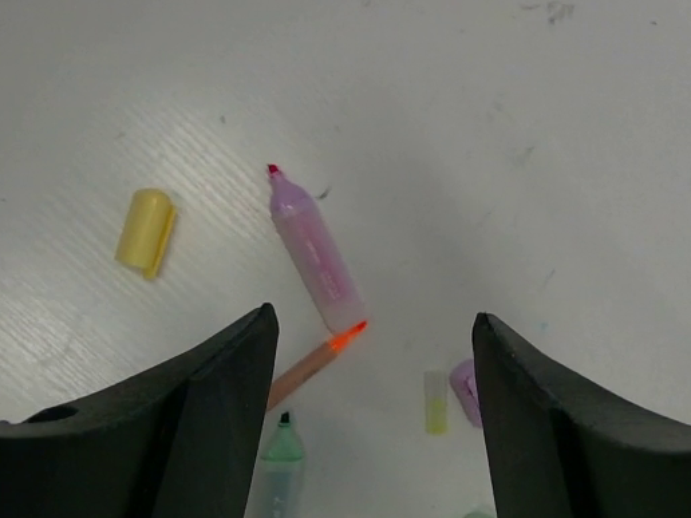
Q1. To drag a selection box from the center of the purple cap at (461, 378) to the center of the yellow cap at (151, 213) in top-origin pixel coordinates, would the y displacement be positive or negative?
A1. Negative.

Q2. Is pulling the yellow cap at (151, 213) to the right in the photo a way to move it away from the purple cap at (461, 378)?
A2. No.

Q3. To tow the purple cap at (461, 378) closer to the centre of the photo, which side of it should the rope be tied to, right or left?
A3. Left.

